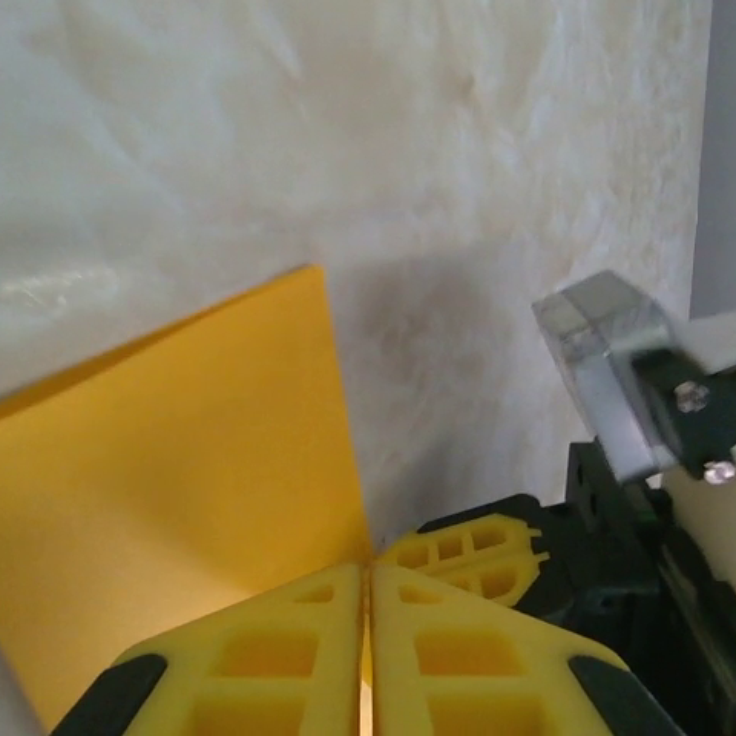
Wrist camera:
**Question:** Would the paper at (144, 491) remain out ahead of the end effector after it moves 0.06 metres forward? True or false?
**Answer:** False

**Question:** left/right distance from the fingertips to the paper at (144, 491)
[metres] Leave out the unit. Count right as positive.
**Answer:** -0.047

